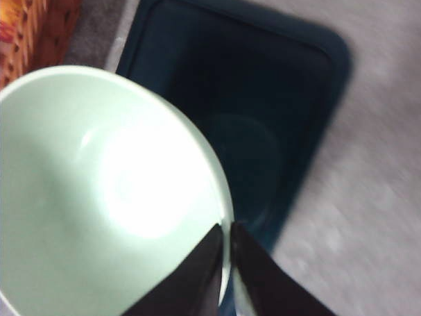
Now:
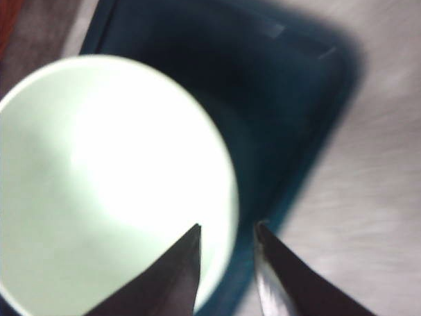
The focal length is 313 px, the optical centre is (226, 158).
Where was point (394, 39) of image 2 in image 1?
[382, 34]
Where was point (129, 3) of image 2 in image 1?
[156, 21]
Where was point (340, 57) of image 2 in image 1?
[333, 53]
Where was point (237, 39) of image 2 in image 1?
[245, 44]
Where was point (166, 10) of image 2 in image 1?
[186, 25]
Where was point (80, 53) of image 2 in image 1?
[119, 65]
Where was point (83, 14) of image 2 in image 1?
[121, 33]
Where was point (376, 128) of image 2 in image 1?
[370, 114]
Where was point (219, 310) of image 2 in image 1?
hidden
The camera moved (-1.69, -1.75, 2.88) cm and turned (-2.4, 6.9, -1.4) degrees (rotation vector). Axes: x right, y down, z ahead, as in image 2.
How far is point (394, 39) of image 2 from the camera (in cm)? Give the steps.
In image 1: (382, 34)
Lens distortion: small
With the camera's turn undone = (382, 34) rotated by (2.4, -6.9, 1.4) degrees = (343, 29)
Shift in x = 343 − 394 = -51 px
Pixels from centre = 343 − 226 = 117 px
Depth = (focal length × move right − pixels from centre × move ahead) / shift = (313 × (-1.69) − 117 × 2.88) / (-51) = (-528.97 − 336.96) / (-51) = -865.93 / (-51) = 17.0 cm
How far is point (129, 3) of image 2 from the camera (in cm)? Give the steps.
In image 1: (156, 21)
Lens distortion: small
With the camera's turn undone = (156, 21) rotated by (2.4, -6.9, 1.4) degrees = (117, -2)
Shift in x = 117 − 129 = -12 px
Pixels from centre = 117 − 226 = -109 px
Depth = (focal length × move right − pixels from centre × move ahead) / shift = (313 × (-1.69) − (-109) × 2.88) / (-12) = (-528.97 − (-313.92)) / (-12) = -215.05 / (-12) = 17.9 cm
